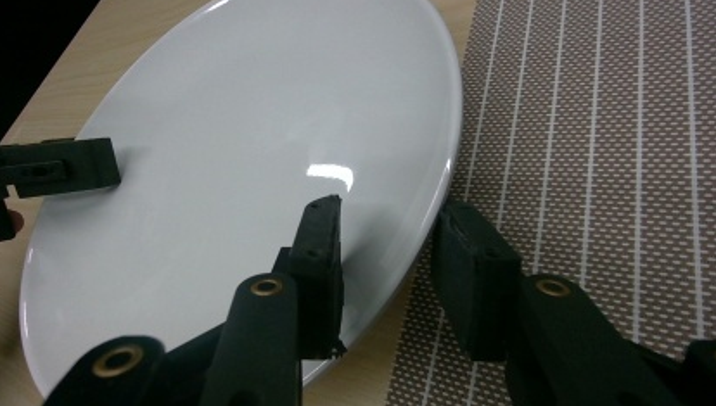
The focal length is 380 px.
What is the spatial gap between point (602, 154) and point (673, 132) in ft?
0.065

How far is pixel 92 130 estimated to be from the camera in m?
0.201

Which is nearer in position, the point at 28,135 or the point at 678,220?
the point at 678,220

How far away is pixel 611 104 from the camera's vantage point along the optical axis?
129 millimetres

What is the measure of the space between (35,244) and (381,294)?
0.591 feet

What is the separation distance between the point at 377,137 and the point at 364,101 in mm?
21

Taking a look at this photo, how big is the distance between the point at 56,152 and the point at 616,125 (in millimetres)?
226

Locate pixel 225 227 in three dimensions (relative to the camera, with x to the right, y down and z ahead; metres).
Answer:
(-0.058, 0.011, 0.163)

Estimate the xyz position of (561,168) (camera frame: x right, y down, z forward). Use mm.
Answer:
(69, -12, 127)

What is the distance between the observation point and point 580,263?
112mm

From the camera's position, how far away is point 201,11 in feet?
0.657

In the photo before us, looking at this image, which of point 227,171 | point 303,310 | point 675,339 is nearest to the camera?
point 303,310

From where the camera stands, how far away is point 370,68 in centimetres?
14.7

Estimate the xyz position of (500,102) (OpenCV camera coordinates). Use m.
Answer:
(0.056, -0.040, 0.149)

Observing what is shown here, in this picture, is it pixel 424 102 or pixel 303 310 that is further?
pixel 424 102

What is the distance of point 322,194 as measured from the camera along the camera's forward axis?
0.146 metres

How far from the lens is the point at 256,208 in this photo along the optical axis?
0.163m

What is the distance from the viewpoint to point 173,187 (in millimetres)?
180

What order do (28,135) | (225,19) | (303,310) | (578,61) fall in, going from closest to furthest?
(303,310) < (578,61) < (225,19) < (28,135)

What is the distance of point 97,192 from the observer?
0.606 ft

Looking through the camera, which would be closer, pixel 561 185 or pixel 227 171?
pixel 561 185

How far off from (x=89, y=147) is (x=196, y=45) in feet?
0.249

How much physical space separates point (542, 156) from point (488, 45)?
0.204 feet
